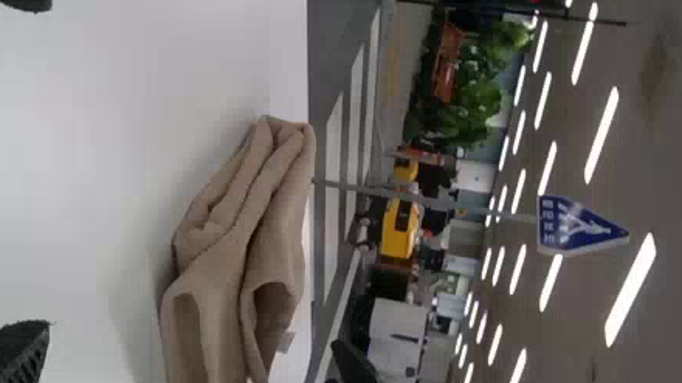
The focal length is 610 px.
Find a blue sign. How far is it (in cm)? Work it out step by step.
Pixel: (571, 231)
Opposite edges: (538, 225), (619, 225)
Size in the image = 619 - 538 = 81 px
Physical size: about 44.3 cm
Distance = focal length * physical size / size in the image = 610 * 44.3 / 81 = 333.6 cm
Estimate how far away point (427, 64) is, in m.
10.22
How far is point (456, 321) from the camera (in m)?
9.70
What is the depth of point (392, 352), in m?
8.74
